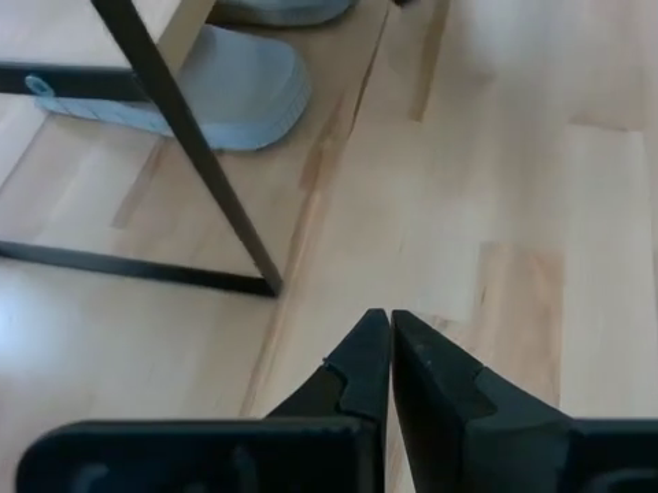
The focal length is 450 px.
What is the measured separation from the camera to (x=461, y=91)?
11.70 inches

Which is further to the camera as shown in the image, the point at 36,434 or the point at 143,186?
the point at 143,186

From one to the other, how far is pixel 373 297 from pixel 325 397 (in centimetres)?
17.1

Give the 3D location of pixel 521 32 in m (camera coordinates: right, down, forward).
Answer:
(0.141, -0.157, 0.318)

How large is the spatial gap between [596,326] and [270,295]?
0.17m

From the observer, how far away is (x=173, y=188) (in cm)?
28.4

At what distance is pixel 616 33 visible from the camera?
30.7 centimetres

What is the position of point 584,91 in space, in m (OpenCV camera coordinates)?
(0.168, -0.102, 0.284)

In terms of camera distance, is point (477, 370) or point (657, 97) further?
point (657, 97)

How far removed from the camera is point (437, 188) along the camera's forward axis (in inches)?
10.25

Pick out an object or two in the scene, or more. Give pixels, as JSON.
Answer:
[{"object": "shelf leg", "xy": [200, 165]}]

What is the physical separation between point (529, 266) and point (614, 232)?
5.2cm

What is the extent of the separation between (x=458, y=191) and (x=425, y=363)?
0.20 m

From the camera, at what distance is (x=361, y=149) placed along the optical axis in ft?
0.93

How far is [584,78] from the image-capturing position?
28.9 centimetres

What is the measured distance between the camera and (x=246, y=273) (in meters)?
0.25

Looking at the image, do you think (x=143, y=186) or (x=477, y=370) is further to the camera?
(x=143, y=186)

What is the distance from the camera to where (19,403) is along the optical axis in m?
0.23
